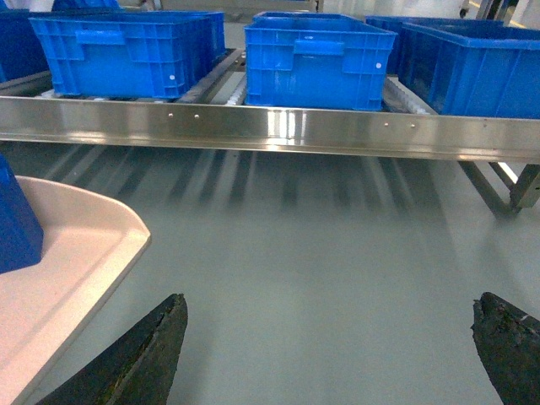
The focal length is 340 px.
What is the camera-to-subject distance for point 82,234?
0.937 feet

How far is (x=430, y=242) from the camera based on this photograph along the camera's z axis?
3.013ft

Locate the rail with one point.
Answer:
(270, 126)

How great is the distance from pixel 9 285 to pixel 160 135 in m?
0.580

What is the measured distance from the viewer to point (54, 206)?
0.285 m

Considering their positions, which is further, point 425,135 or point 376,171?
point 376,171

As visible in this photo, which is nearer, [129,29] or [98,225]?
[98,225]

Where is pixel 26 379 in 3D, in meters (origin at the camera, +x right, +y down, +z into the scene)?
(-0.146, 0.099, 0.195)

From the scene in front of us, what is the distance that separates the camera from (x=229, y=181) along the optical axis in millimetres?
1029

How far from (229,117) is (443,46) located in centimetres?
51.0

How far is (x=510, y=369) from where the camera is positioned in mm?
82

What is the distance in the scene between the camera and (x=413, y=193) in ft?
3.463

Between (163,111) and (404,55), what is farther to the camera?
(404,55)

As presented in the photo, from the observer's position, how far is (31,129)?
779 millimetres

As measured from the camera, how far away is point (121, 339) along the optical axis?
8.2 centimetres

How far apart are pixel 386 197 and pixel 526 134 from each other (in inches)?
15.28

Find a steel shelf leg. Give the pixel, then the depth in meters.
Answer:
[522,181], 0.941 meters

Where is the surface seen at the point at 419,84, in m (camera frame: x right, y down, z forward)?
(0.387, -0.342, 0.909)

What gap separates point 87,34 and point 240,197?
1.749 ft
